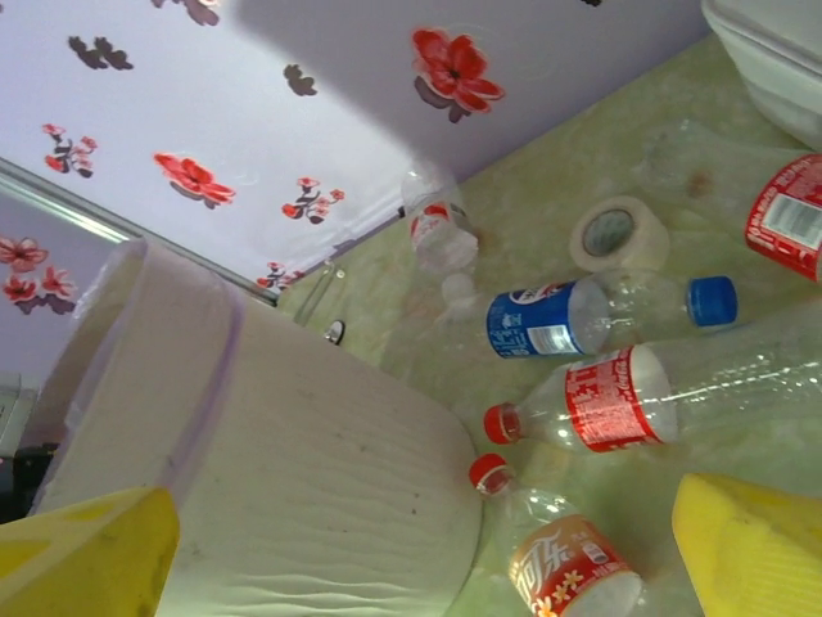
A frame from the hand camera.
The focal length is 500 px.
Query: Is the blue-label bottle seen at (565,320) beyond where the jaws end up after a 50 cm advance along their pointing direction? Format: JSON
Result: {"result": false}
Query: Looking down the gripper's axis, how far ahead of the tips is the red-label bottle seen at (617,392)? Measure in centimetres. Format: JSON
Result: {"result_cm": 18.1}
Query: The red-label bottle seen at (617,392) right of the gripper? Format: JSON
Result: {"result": true}
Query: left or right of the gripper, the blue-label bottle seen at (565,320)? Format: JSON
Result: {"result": "right"}
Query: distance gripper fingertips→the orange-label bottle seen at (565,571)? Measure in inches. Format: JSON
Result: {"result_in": 9.1}
